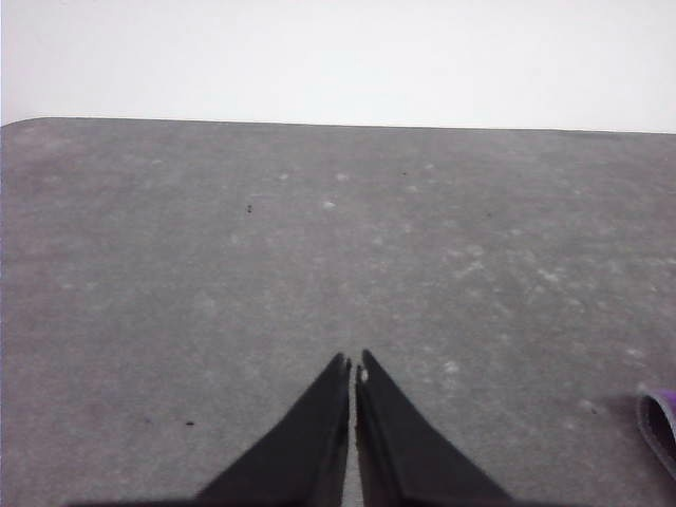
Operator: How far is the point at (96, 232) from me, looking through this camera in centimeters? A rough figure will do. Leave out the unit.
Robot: 41
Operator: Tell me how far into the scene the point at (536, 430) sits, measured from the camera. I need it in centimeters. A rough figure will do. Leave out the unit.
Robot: 26
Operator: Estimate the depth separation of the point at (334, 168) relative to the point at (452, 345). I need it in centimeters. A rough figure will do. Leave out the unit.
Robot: 26
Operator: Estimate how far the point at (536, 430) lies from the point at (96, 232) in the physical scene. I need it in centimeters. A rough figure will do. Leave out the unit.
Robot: 37
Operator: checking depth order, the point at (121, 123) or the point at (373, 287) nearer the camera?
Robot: point at (373, 287)
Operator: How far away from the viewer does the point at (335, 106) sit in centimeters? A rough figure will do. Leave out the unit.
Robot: 69
